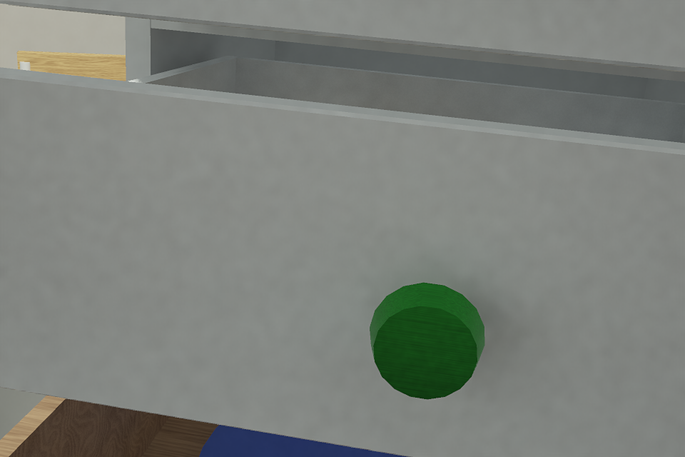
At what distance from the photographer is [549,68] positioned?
0.570 m

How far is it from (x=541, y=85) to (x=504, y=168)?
429 millimetres

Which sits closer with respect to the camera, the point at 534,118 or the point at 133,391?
the point at 133,391

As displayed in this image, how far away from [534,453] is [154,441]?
0.245 metres

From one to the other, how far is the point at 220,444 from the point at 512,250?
0.234 metres

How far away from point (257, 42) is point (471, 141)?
39.9 cm

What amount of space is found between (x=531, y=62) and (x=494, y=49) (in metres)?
0.144

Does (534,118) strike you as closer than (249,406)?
No

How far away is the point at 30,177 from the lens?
7.76 inches

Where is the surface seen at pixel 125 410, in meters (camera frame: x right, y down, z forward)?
(-0.104, 0.087, 0.340)

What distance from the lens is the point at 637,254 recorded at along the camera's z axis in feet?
0.581

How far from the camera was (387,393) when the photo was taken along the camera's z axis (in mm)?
200

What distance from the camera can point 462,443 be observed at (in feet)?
0.661

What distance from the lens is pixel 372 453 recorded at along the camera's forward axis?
0.382 metres

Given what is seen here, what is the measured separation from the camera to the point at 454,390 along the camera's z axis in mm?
166

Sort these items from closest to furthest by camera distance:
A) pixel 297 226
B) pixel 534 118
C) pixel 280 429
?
pixel 297 226 < pixel 280 429 < pixel 534 118

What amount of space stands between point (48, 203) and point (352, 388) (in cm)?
10.0

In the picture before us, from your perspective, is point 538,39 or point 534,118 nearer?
point 538,39

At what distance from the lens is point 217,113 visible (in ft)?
0.600

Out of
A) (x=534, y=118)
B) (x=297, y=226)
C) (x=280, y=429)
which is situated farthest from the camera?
(x=534, y=118)

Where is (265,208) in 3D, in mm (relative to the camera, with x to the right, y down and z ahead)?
(-21, -5, 189)

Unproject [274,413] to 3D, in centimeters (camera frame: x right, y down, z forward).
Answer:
(-2.0, 5.4, 20.8)

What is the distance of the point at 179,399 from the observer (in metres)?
0.212
